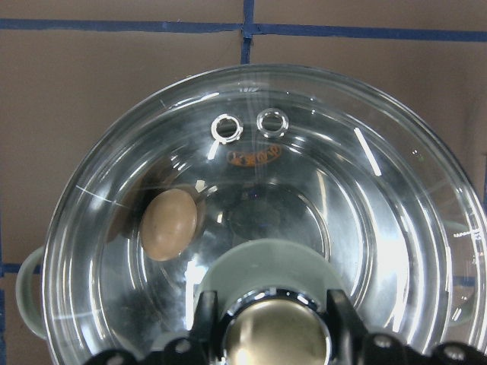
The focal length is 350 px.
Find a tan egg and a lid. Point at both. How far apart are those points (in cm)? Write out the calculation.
Tan egg: at (168, 224), depth ≈ 27.4 cm
Lid: at (294, 170), depth ≈ 28.4 cm
Difference in the image plane ≈ 10.8 cm
Depth difference = 28.4 - 27.4 = 1.0 cm
Total distance = sqrt(difference in the image plane^2 + depth difference^2) = sqrt(10.8^2 + 1.0^2) = 10.8 cm
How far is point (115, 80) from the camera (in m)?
0.331
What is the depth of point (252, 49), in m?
0.329
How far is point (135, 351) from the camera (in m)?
0.219
